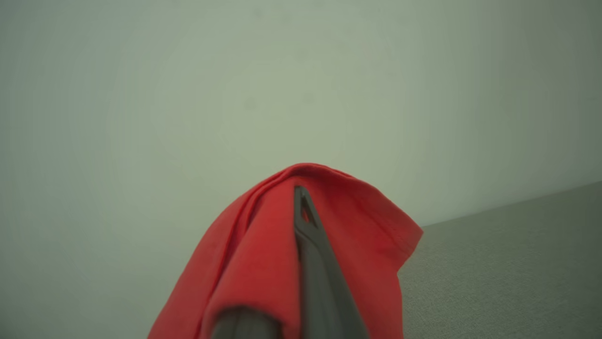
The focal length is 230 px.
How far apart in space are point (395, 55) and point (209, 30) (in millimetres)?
422

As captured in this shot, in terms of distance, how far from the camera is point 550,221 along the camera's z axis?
441 millimetres

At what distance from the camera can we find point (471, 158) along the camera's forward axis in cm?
61.4

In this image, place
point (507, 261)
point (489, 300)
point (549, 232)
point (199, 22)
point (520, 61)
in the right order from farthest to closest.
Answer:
1. point (520, 61)
2. point (199, 22)
3. point (549, 232)
4. point (507, 261)
5. point (489, 300)

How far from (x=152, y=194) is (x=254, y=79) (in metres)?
0.374

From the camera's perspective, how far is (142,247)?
1.965 ft

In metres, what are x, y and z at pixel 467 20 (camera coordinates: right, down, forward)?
(0.395, -0.397, 0.527)

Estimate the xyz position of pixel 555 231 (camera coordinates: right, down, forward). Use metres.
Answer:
(0.473, 0.084, 0.404)

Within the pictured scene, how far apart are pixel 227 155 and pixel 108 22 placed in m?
0.366

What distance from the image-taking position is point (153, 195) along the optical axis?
56.7 cm

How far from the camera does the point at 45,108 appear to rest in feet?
1.608

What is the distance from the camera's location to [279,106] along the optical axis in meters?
0.541

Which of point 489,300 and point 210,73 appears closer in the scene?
point 489,300

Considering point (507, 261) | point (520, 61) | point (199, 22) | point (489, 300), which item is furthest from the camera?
point (520, 61)

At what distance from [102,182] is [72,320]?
457 mm

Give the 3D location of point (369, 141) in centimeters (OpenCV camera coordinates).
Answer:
(17.1, -11.3, 58.0)

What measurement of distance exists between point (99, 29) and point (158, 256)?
1.781ft

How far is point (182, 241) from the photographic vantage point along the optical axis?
1.984ft

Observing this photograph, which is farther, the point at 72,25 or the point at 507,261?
the point at 72,25

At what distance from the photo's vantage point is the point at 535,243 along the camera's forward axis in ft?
1.269

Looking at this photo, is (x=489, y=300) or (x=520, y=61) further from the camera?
(x=520, y=61)

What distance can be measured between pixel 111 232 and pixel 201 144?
0.337 m

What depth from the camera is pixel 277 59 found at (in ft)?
1.685
